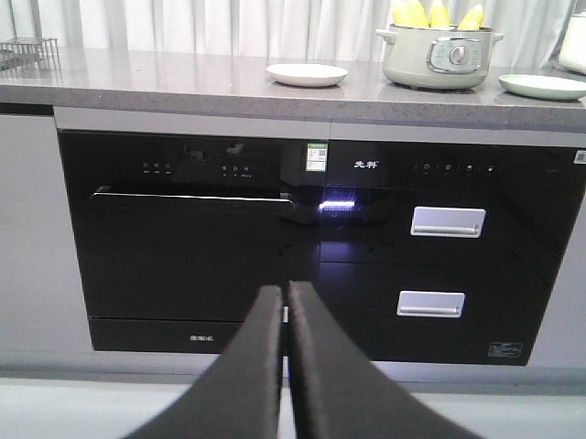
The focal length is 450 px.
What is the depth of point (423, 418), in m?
0.062
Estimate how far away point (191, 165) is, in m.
1.001
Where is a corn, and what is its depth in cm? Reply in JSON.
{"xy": [472, 20], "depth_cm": 108.0}
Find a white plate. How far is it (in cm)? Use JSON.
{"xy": [304, 78], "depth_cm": 100.5}
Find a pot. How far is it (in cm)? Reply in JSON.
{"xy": [430, 58], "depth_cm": 98.9}
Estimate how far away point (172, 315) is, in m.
1.159
